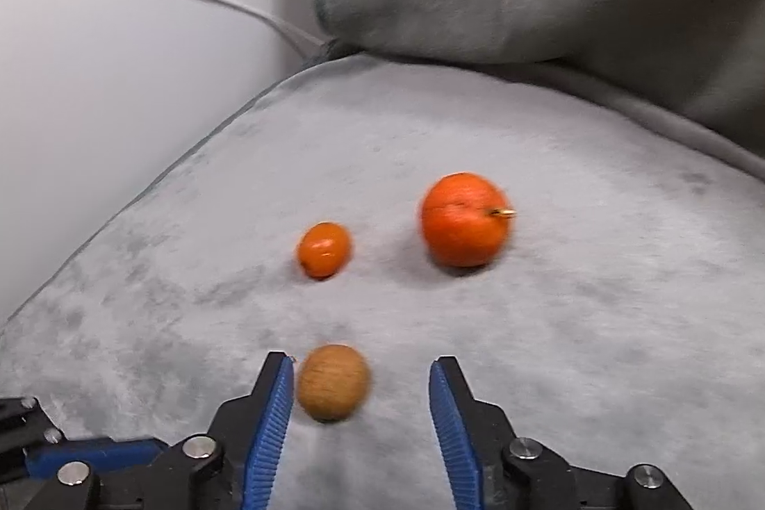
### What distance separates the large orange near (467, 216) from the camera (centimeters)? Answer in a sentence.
The depth of the large orange near (467, 216) is 17.0 cm.

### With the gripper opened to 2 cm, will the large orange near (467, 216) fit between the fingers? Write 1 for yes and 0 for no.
0

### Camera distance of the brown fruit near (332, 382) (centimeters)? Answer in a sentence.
From the look of it, the brown fruit near (332, 382) is 15.2 cm from the camera.

